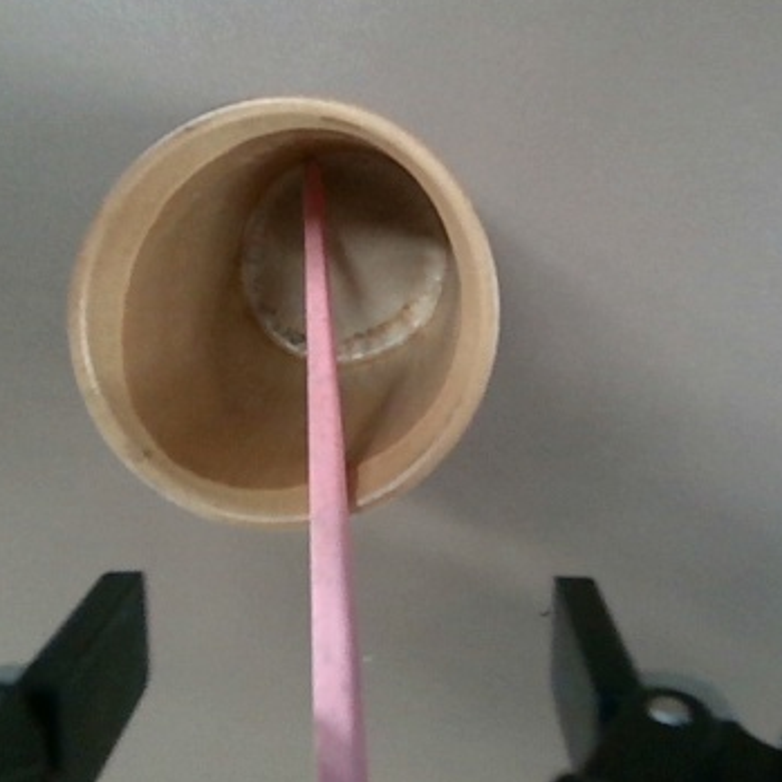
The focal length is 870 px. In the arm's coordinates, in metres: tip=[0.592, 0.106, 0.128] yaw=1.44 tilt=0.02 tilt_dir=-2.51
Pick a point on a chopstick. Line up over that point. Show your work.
Chopstick: pixel (332, 538)
Spot straight below the gripper: (356, 610)
Offset right in the image: about -0.002 m
Offset up in the image: about 0.018 m
Image right, in the arm's axes = (cos(yaw), sin(yaw)) = (cos(1.44), sin(1.44)) = (0.130, 0.991)
Image up, in the arm's axes = (-sin(yaw), cos(yaw)) = (-0.991, 0.130)
Move = offset right * image right + offset up * image up = -0.002 * (0.130, 0.991) + 0.018 * (-0.991, 0.130) = (-0.018, 0.000) m
Goal = tip + move = (0.592, 0.106) + (-0.018, 0.000) = (0.574, 0.106) m
Distance to move = sqrt((-0.018)^2 + 0.000^2) = 0.018 m
Already lined up (within 0.02 m)? 0.018 < 0.02, so yes
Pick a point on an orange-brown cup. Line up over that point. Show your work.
Orange-brown cup: pixel (151, 359)
Spot straight below the gripper: (356, 610)
Offset right in the image: about -0.044 m
Offset up in the image: about 0.045 m
Image right, in the arm's axes = (cos(yaw), sin(yaw)) = (cos(1.44), sin(1.44)) = (0.130, 0.991)
Image up, in the arm's axes = (-sin(yaw), cos(yaw)) = (-0.991, 0.130)
Move = offset right * image right + offset up * image up = -0.044 * (0.130, 0.991) + 0.045 * (-0.991, 0.130) = (-0.050, -0.038) m
Goal = tip + move = (0.592, 0.106) + (-0.050, -0.038) = (0.542, 0.068) m
Distance to move = sqrt((-0.050)^2 + (-0.038)^2) = 0.063 m
Already lined up (within 0.02 m)? 0.063 >= 0.02, so no
